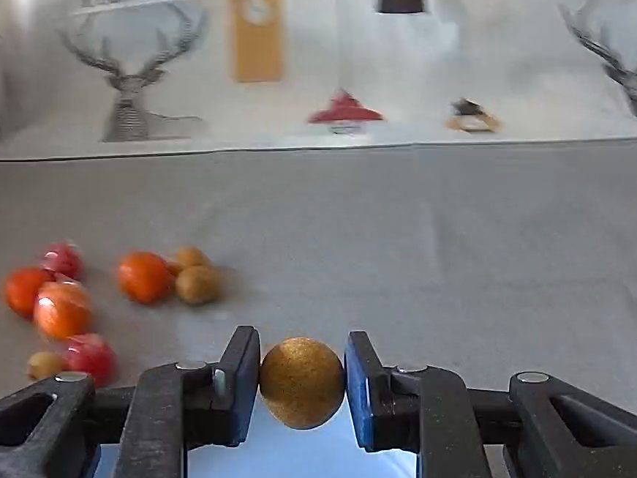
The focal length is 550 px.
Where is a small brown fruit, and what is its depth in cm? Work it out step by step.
Position in the image: (301, 375)
Edge pixels: (302, 337), (302, 428)
Apparent span = 428 - 337 = 91 px
Real span ~ 2.3 cm
Distance from the camera = focal length * real span / apparent span = 550 * 2.3 / 91 = 13.9 cm
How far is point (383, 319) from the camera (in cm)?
34.8
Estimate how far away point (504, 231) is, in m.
0.41
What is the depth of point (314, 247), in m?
0.42
